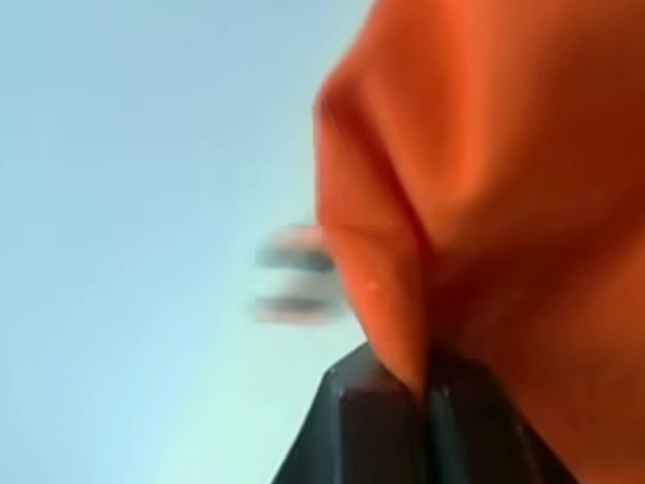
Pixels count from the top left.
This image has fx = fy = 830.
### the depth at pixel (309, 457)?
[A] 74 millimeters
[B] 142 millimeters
A

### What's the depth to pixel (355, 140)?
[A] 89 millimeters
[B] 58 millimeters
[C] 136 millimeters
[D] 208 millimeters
A

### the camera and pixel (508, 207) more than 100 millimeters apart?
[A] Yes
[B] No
B

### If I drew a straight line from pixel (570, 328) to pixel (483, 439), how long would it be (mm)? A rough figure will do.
27 millimeters

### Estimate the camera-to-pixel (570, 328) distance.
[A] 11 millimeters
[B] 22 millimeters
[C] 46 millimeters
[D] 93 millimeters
D

